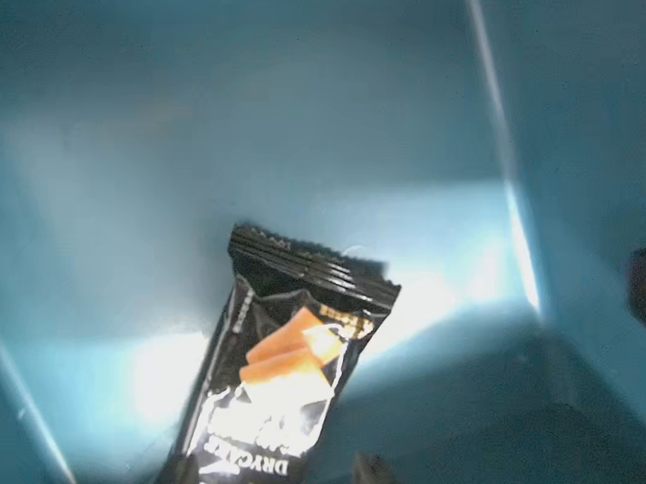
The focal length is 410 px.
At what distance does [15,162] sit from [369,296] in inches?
4.73

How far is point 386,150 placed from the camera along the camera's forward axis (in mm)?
129

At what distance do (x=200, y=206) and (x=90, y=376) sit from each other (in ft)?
0.23

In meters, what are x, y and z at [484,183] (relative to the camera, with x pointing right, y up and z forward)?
(0.049, 0.017, 0.136)

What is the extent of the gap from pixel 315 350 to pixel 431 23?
9.9cm

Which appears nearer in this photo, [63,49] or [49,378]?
[63,49]

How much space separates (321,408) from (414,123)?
0.09m

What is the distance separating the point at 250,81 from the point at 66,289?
3.52 inches

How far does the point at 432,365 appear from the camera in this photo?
5.83 inches

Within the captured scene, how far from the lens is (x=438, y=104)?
0.13 m

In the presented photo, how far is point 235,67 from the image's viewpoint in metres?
0.12

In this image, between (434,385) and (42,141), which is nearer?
(42,141)

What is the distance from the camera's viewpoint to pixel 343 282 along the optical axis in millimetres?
133

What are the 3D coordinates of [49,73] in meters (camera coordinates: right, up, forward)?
(-0.083, 0.048, 0.111)

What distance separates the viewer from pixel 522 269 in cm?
14.4

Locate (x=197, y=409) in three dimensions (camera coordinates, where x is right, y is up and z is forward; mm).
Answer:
(-43, -53, 134)

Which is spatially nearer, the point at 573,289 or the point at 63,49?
the point at 63,49

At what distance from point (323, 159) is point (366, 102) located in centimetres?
2.0

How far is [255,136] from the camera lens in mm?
123

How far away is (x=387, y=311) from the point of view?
0.14 metres

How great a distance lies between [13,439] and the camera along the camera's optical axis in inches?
5.11
